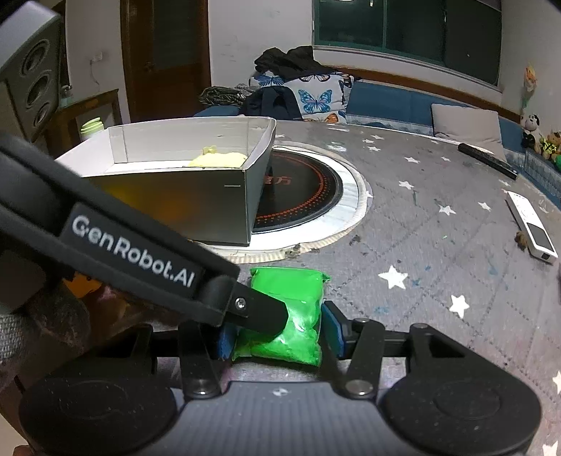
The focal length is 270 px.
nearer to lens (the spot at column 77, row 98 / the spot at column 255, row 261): The spot at column 255, row 261
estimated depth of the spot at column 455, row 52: 73 inches
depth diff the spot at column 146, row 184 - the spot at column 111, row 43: -58 inches
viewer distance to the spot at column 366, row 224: 10 inches
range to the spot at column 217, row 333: 4 inches
